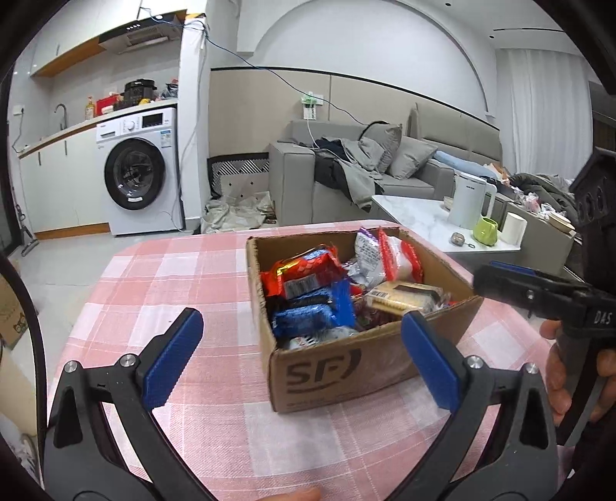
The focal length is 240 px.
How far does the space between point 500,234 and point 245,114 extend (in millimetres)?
2042

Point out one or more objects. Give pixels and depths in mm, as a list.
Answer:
- white kettle (467,200): 842 mm

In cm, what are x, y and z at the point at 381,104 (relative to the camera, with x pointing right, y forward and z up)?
(82.2, 204.3, 140.9)

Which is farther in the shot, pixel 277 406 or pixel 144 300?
pixel 144 300

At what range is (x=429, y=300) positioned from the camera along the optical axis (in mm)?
203

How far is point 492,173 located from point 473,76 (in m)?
1.649

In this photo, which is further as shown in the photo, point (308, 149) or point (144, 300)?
point (308, 149)

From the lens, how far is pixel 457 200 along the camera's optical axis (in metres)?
0.893

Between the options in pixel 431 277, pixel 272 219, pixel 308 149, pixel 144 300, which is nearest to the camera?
pixel 431 277

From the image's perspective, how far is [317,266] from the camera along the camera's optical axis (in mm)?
189

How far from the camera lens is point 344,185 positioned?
4.539 feet

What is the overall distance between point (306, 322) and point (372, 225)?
48.2 centimetres

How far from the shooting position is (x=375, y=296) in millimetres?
221

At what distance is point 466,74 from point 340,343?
3861mm

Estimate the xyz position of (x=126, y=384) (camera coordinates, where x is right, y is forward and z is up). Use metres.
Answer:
(-0.055, 0.049, -0.045)

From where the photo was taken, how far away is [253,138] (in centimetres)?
191.8

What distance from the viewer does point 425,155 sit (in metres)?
1.722

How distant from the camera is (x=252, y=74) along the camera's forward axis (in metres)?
1.650
